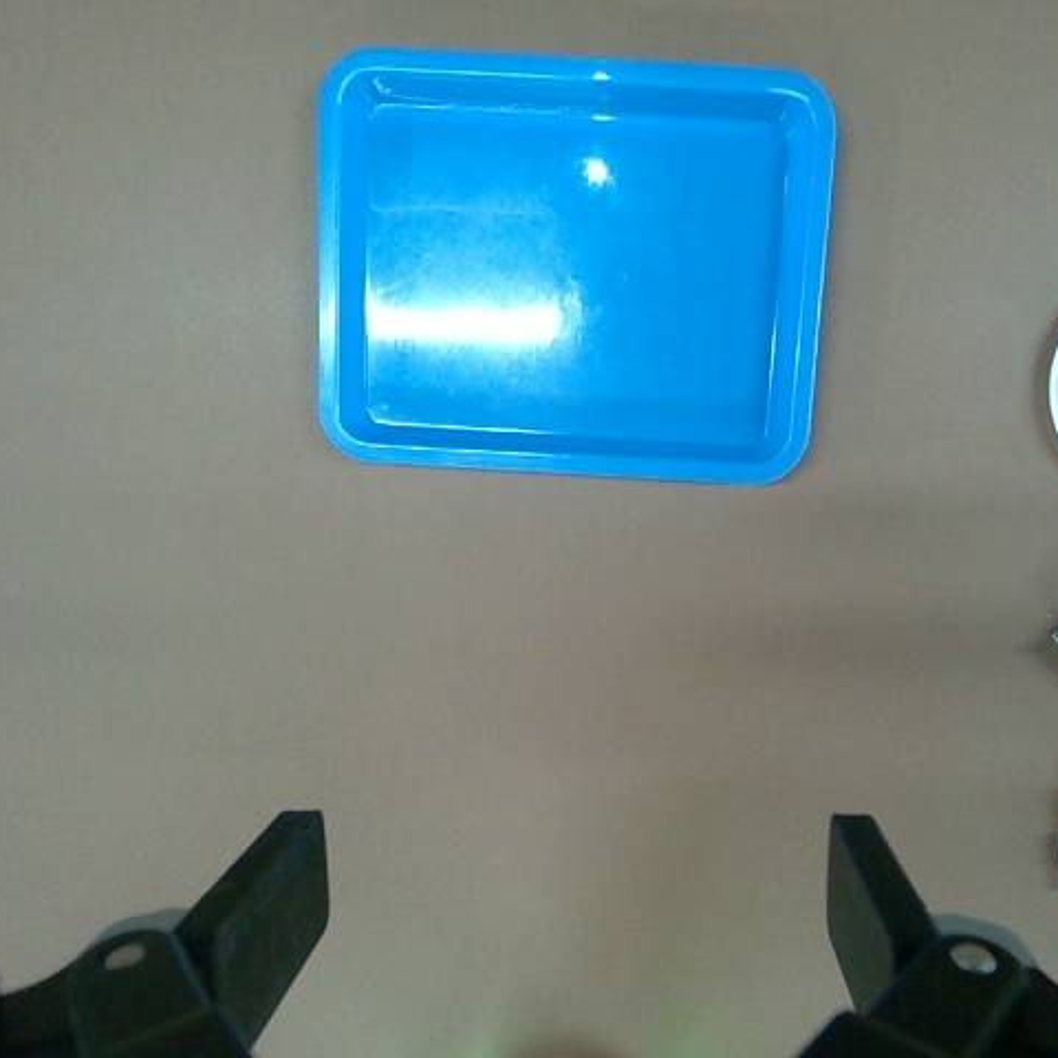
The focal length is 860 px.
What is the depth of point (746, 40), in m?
0.561
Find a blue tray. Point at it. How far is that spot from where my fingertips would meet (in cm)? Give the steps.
Where the fingertips would meet: pixel (577, 861), depth ≈ 16.4 cm
Blue tray: pixel (571, 247), depth ≈ 58.5 cm
Forward = object depth - fingertip depth = 58.5 - 16.4 = 42.1 cm
Right of the fingertips ≈ -3.0 cm
Down from the fingertips ≈ -26.1 cm
Straight-line distance = √(forward² + right² + down²) = √(42.1² + (-3.0)² + (-26.1)²) = 49.6 cm
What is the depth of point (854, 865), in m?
0.132
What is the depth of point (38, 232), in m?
0.586
